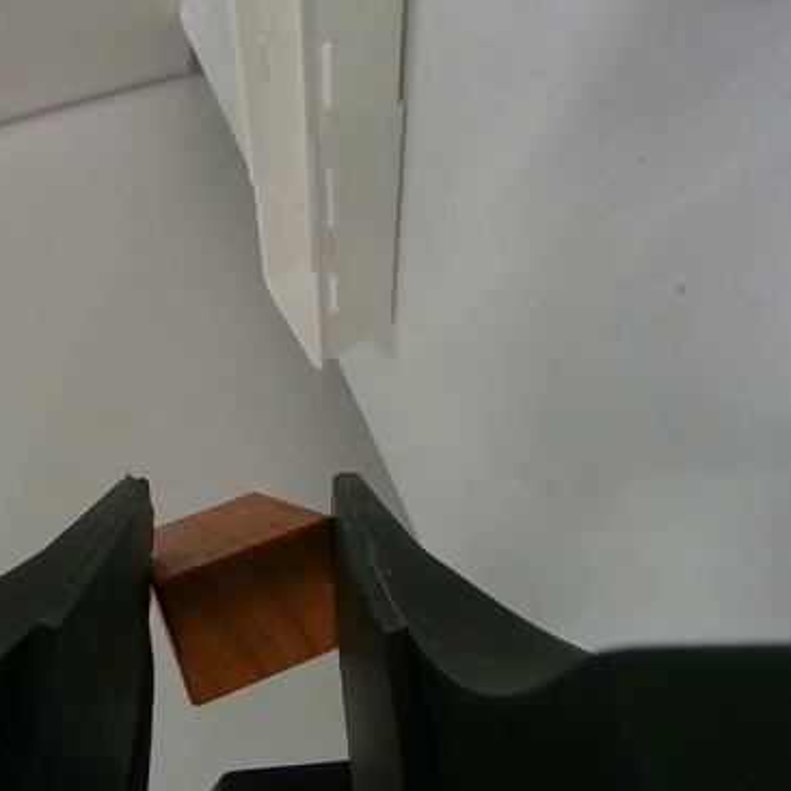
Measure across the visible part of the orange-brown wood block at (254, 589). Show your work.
True size ≈ 3.1 cm
Opposite edges: (226, 504), (281, 670)
Size in the image = √((281 - 226)² + (670 - 504)²) = 175 px
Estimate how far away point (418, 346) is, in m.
0.57
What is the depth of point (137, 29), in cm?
82.3
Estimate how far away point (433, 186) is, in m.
0.46
